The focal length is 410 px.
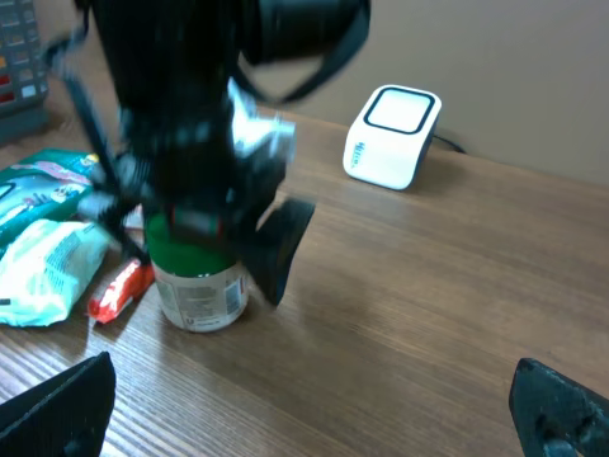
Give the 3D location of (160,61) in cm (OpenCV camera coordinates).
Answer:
(-6.1, -7.0, 17.4)

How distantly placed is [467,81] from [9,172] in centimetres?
56.7

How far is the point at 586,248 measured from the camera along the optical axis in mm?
420

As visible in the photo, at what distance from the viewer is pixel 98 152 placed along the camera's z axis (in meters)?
0.243

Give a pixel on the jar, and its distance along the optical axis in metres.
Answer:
(201, 282), 0.271 metres

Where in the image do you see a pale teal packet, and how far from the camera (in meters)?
(32, 269), 0.296 meters

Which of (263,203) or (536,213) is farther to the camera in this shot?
(536,213)

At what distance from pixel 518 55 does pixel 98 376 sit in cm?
57.5

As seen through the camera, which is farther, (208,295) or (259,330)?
(259,330)

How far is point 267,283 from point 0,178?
0.374 metres

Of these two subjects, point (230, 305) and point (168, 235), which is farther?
point (230, 305)

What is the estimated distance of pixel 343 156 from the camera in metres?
0.564

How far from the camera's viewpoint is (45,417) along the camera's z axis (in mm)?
71

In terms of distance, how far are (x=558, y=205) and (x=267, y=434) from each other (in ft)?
1.425

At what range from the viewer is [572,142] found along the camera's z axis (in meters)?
0.525

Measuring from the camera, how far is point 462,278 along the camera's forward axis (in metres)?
0.372

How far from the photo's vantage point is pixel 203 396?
268mm

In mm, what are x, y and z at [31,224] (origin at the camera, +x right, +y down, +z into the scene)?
(-249, -4, 378)

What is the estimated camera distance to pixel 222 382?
0.907 ft
